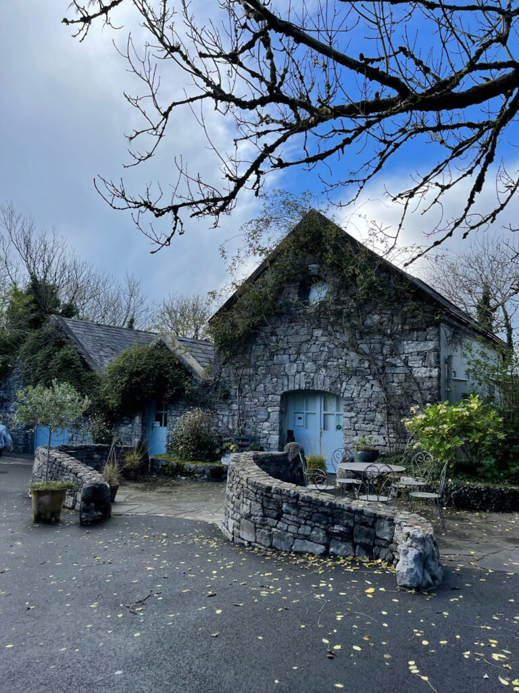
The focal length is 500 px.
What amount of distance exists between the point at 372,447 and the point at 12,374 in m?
15.3

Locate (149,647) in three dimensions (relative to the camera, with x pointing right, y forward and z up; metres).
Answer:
(-0.83, 3.75, -2.27)

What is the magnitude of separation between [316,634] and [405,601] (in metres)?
1.08

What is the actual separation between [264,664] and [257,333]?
10.4m

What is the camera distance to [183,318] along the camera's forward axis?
27.5 m

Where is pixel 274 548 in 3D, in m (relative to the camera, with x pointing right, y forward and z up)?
(0.18, 6.17, -2.51)

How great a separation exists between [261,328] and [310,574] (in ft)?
28.4

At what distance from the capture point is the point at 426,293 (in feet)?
35.5

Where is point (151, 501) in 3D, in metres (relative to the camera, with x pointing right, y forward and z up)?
(-2.15, 9.89, -3.09)

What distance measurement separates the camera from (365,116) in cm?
349

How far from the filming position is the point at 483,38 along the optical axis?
3.50 metres

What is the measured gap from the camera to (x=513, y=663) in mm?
3492

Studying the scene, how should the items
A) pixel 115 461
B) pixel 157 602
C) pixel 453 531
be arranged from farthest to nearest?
pixel 115 461
pixel 453 531
pixel 157 602

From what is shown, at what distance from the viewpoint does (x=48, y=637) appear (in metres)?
3.97

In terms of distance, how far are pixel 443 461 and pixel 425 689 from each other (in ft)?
21.1

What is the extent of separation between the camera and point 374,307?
11.7 metres

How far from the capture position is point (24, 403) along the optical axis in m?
17.5

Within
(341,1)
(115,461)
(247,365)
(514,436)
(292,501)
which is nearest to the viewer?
(341,1)

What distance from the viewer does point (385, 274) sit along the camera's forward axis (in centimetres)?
1156

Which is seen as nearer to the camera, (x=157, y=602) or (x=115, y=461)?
(x=157, y=602)

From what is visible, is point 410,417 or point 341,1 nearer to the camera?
point 341,1

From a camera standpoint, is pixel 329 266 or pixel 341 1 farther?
pixel 329 266

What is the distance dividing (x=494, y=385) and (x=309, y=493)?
7.08m
